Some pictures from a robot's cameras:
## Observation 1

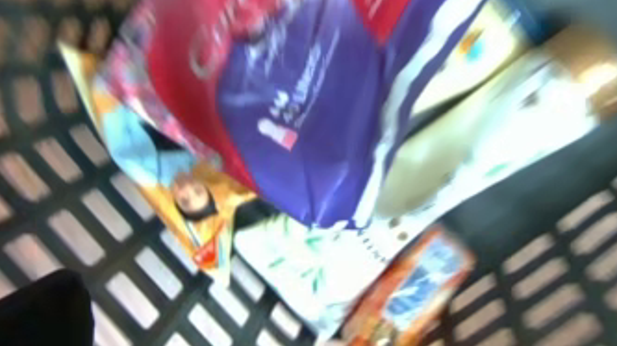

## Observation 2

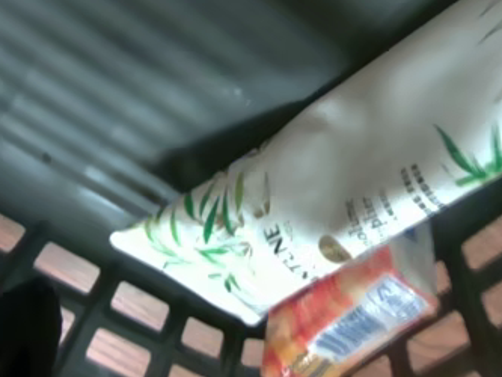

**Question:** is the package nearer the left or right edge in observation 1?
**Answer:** Right

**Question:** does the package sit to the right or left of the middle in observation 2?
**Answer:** Right

